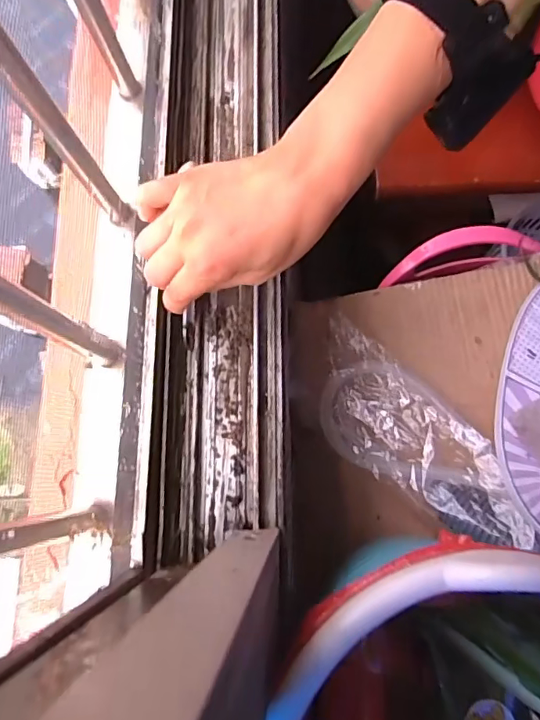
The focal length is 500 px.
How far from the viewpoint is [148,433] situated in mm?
360

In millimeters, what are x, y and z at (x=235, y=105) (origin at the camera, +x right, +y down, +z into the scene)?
(-29, -229, 444)

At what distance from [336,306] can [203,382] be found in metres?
0.233

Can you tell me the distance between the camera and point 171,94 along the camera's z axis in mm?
418

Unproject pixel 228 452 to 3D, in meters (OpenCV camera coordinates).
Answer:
(-0.030, 0.069, 0.384)

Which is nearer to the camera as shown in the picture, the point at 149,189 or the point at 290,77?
the point at 149,189

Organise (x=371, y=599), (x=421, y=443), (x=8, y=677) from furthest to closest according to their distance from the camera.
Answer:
(x=421, y=443) → (x=371, y=599) → (x=8, y=677)

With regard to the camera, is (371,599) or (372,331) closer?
(371,599)

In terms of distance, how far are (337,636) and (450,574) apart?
0.061m

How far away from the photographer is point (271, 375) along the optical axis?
0.393 meters

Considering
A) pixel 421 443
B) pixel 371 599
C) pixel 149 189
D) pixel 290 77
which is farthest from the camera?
pixel 290 77

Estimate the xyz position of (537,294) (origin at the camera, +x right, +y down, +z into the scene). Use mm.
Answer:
(257, -63, 458)

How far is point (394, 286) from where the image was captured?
555mm

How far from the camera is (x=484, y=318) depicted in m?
0.517

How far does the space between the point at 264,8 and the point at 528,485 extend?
494mm

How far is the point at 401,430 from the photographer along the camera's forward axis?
0.528 meters

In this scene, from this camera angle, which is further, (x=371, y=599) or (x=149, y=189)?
(x=149, y=189)

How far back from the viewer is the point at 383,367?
53.1cm

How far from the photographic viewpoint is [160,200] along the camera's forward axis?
1.106ft

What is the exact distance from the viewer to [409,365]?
1.729ft

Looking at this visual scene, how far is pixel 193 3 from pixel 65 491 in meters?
0.447

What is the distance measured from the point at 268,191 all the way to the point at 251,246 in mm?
35

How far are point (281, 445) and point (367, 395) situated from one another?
17.6cm
